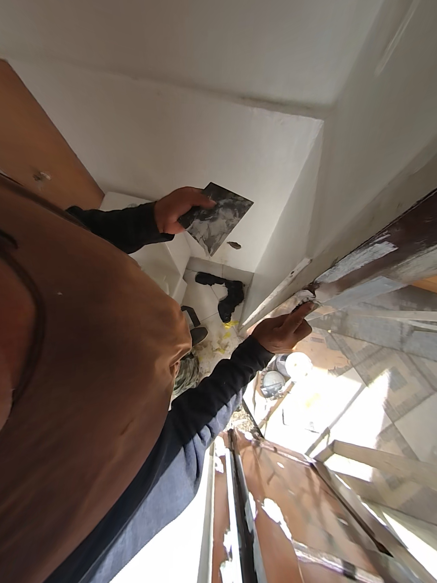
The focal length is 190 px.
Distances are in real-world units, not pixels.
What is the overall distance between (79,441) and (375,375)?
1.897 metres

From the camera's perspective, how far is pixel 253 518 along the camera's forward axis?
22.46 inches

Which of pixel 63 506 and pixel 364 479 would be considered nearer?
pixel 63 506

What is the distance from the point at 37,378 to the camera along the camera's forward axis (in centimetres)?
14.6

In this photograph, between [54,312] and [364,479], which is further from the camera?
[364,479]

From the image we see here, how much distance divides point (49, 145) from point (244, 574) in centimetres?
149.7

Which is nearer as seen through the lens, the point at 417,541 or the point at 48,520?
the point at 48,520

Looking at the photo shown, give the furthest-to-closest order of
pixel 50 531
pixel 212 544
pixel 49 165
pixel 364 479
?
pixel 364 479 → pixel 49 165 → pixel 212 544 → pixel 50 531

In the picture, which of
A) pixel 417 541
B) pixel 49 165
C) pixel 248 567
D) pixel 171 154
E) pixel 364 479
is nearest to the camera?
pixel 248 567

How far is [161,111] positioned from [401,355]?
84.46 inches

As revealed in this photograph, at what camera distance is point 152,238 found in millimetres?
399

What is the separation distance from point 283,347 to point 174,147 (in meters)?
0.730

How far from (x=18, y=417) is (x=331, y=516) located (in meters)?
1.192

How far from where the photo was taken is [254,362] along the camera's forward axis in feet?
1.276

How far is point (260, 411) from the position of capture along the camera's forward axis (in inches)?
52.75

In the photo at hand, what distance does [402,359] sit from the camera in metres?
1.508

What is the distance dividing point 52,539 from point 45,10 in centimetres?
91.6

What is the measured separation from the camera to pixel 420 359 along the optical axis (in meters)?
1.529

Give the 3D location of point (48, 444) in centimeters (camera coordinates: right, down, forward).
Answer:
(-13.1, 11.8, 14.8)

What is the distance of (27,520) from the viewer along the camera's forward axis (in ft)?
0.435

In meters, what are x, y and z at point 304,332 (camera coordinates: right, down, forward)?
(0.164, 0.078, 0.365)

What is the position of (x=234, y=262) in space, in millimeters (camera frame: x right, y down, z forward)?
(103, -192, 1269)

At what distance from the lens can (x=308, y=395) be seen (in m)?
1.412
